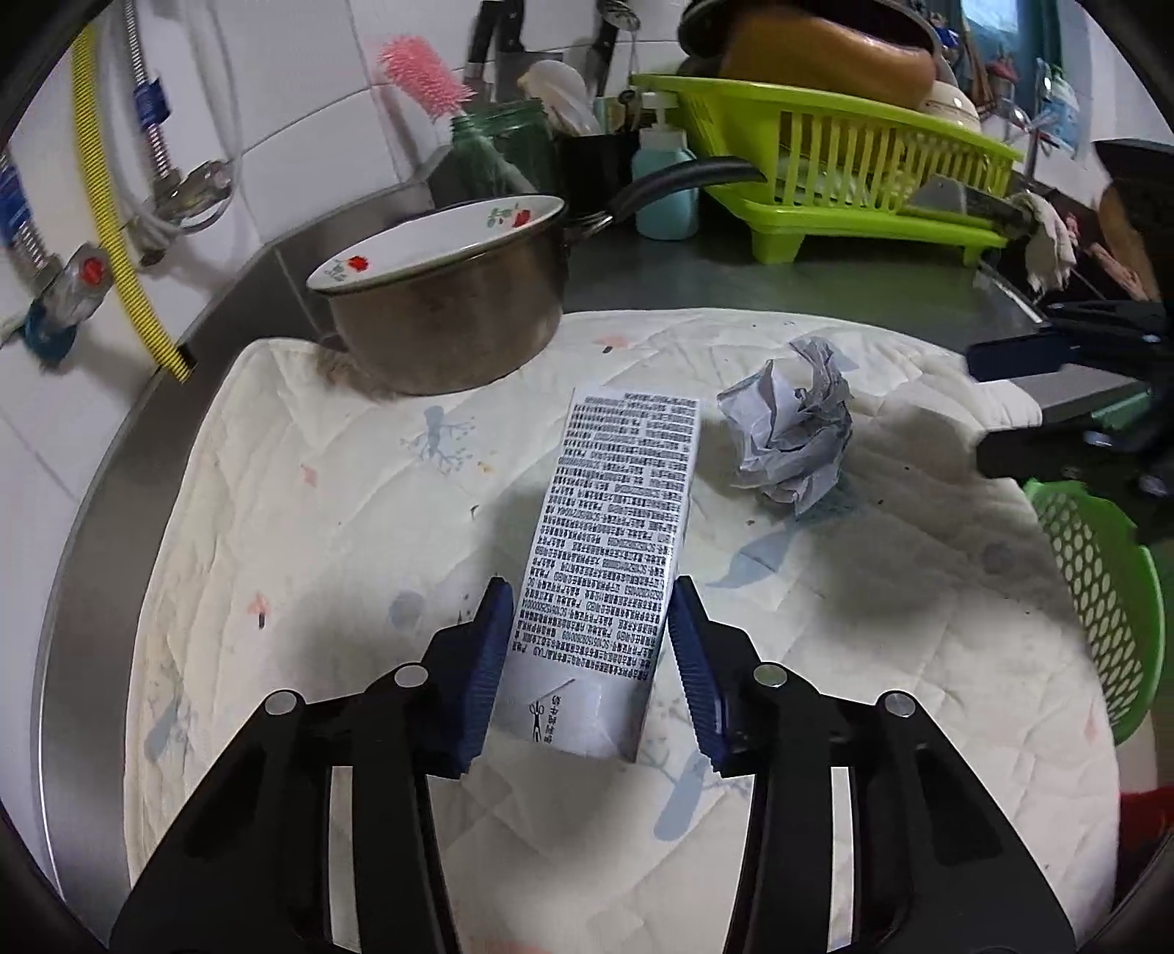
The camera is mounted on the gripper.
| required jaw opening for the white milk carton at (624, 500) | 3.9 cm |
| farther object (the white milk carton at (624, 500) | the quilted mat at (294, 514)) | The quilted mat |
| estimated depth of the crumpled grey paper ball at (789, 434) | 18.3 cm |
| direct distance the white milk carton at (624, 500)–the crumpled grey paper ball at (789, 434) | 10.1 cm |
